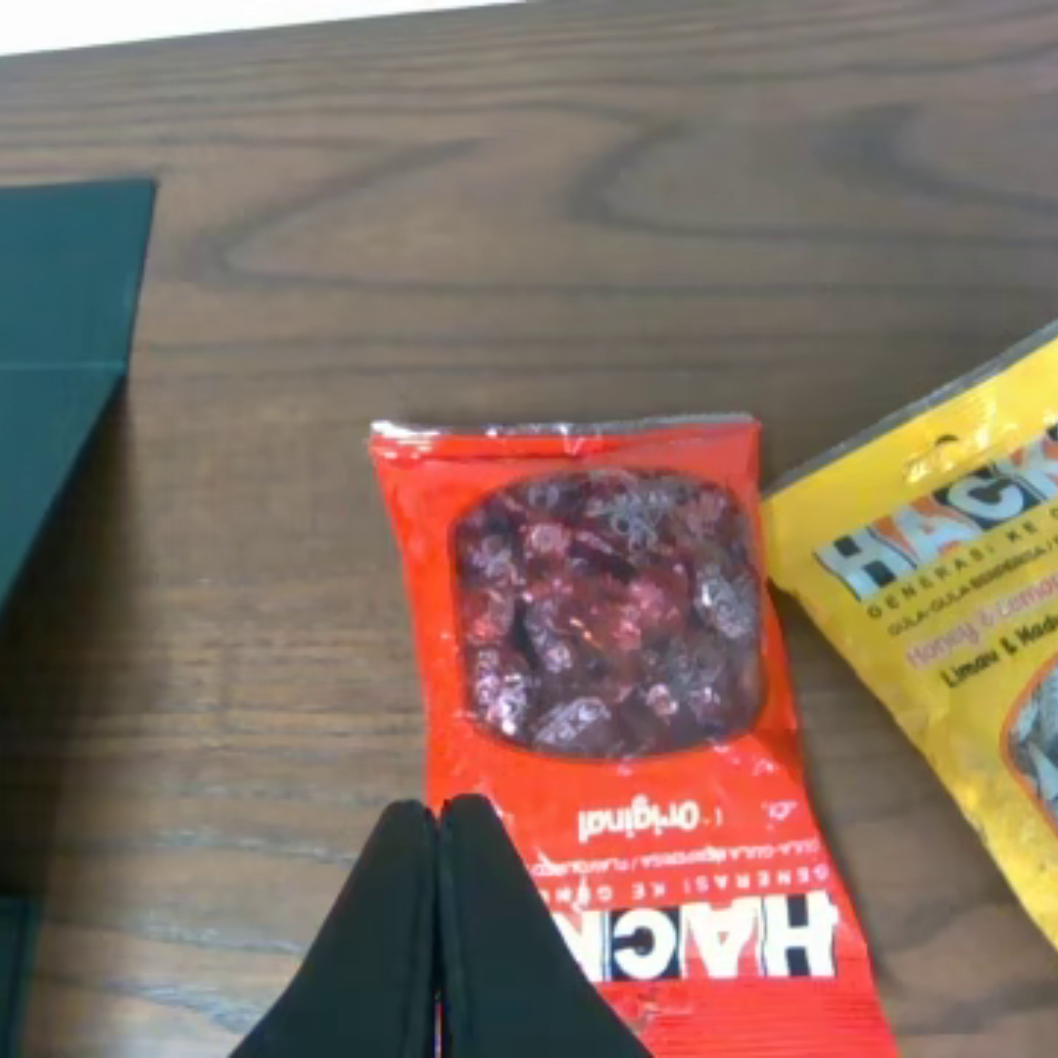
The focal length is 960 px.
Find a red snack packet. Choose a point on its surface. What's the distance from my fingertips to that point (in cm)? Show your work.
Where the fingertips would meet: at (421, 875), depth ≈ 9.5 cm
Red snack packet: at (612, 718), depth ≈ 23.8 cm
Forward = object depth - fingertip depth = 23.8 - 9.5 = 14.3 cm
Right of the fingertips ≈ 4.7 cm
Down from the fingertips ≈ 1.3 cm
Distance = √(forward² + right² + down²) = √(14.3² + 4.7² + 1.3²) = 15.1 cm
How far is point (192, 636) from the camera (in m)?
0.28
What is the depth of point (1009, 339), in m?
0.29
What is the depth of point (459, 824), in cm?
8.5
